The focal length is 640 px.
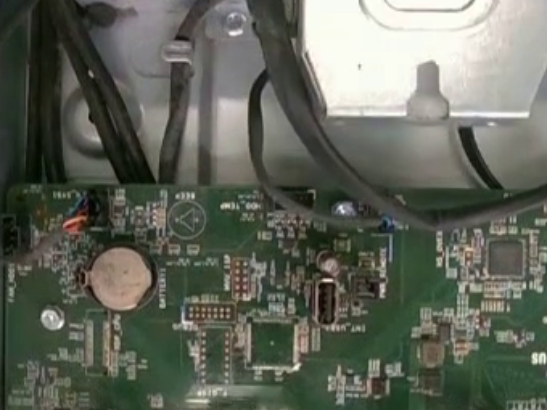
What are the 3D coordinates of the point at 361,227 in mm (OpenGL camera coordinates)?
(28, -7, -204)

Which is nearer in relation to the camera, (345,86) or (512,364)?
(345,86)

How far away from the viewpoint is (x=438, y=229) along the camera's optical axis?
0.191 metres

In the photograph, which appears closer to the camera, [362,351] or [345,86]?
[345,86]

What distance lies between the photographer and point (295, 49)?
13.4 centimetres

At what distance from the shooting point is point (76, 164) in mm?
223

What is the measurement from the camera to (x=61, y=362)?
205mm

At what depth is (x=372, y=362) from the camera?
204 mm

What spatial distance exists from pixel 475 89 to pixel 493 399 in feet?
0.393

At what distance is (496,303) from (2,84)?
0.174 m

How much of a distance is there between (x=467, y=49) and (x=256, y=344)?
0.387ft

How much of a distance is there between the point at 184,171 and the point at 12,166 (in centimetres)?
5.7

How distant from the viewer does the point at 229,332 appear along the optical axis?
20.5 cm

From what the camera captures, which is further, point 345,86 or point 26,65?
point 26,65

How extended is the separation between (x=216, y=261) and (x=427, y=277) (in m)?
0.068

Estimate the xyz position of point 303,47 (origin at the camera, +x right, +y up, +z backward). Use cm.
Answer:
(0.6, 3.0, -12.5)

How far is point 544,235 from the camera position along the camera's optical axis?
205mm

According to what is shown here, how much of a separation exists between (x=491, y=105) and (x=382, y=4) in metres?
0.029

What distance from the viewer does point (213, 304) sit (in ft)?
0.673

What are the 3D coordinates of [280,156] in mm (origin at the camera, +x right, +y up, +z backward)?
(2, 16, -219)

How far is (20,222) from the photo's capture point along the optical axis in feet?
0.667
